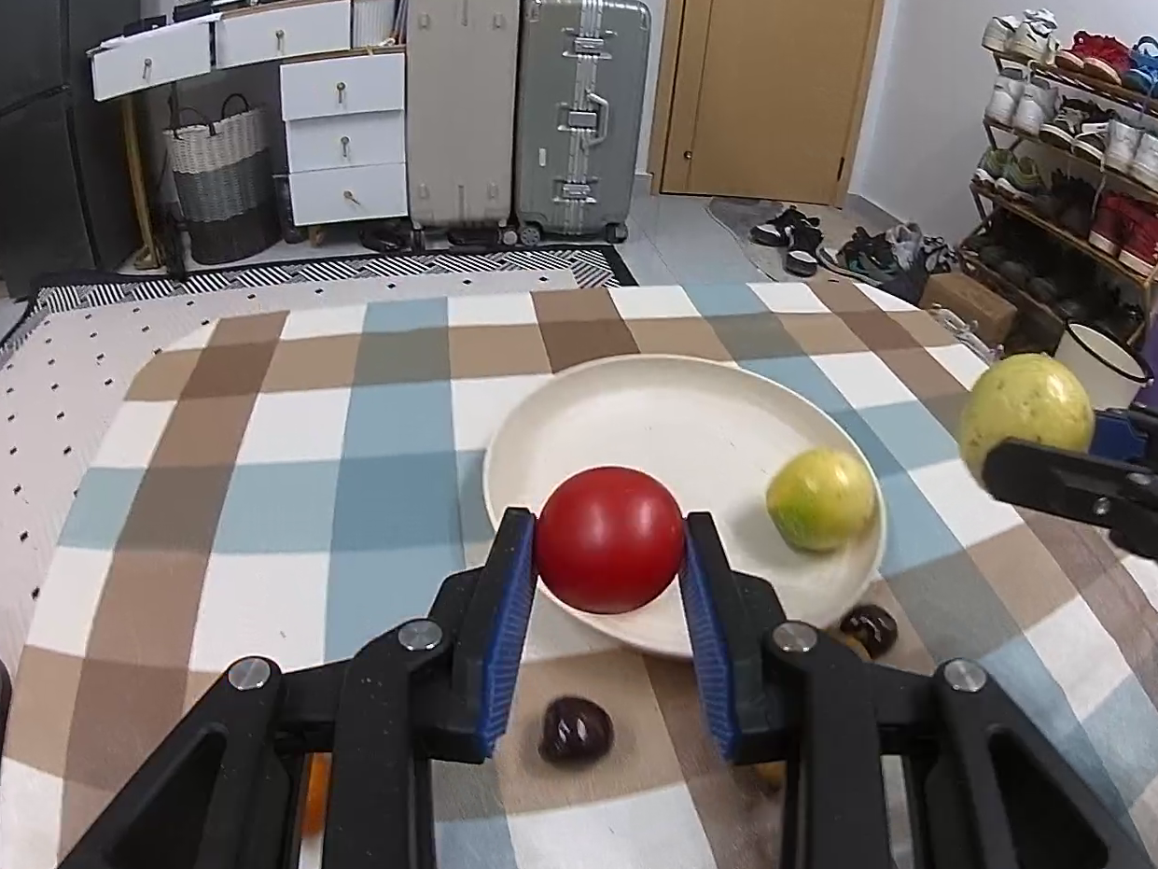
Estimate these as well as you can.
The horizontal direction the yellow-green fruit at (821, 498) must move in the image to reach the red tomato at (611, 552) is left.
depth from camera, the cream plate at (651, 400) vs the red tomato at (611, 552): farther
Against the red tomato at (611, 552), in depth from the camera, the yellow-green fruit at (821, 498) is farther.
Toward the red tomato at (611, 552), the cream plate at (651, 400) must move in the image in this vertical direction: down.
